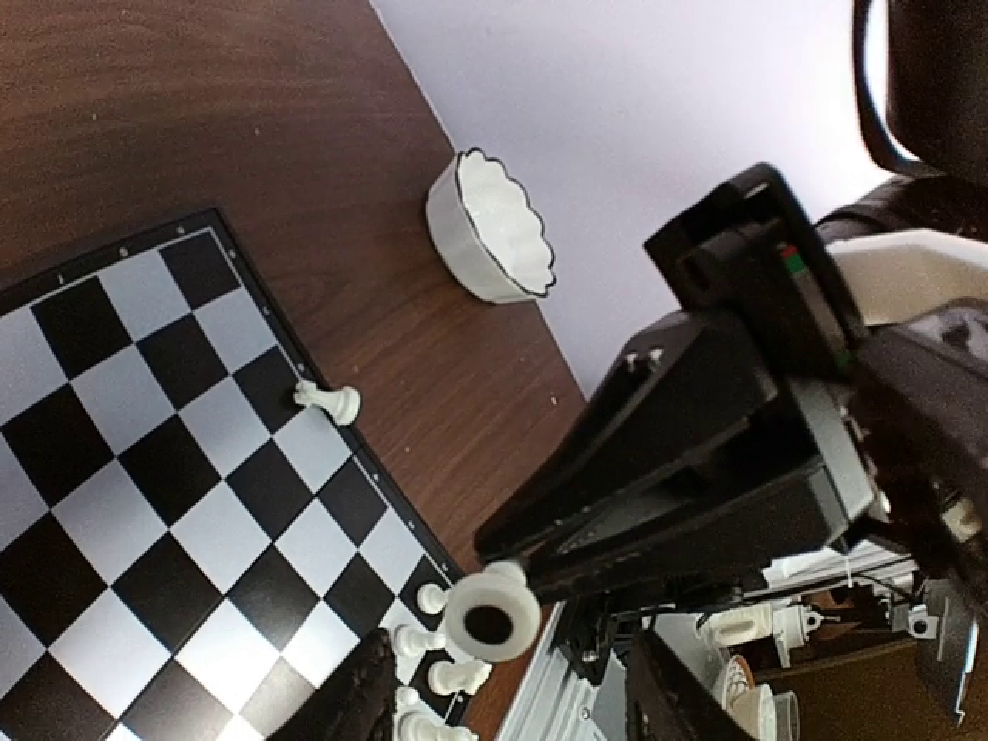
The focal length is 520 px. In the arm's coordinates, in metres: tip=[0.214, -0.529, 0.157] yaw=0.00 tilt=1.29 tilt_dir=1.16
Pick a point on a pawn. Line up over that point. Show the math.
Pawn: at (451, 678)
Where the gripper would land: (489, 656)
Error right in the picture ~ 0.110 m, ignoring height (the point only appears left of the landing spot because of the viewpoint)
Error up in the picture ~ 0.009 m, ignoring height (the point only appears below the landing spot because of the viewpoint)
Picture right, in the arm's axes = (cos(yaw), sin(yaw)) = (cos(0.00), sin(0.00)) = (1.000, 0.000)
Picture up, in the arm's axes = (-sin(yaw), cos(yaw)) = (0.000, 1.000)
Move = error right * picture right + error up * picture up = 0.110 * (1.000, 0.000) + 0.009 * (0.000, 1.000) = (0.110, 0.009) m
Goal = tip + move = (0.214, -0.529) + (0.110, 0.009) = (0.324, -0.520) m
Length of the move = sqrt(0.110**2 + 0.009**2) = 0.110 m
Lined up to begin with (within 0.02 m)? 0.110 >= 0.02, so no
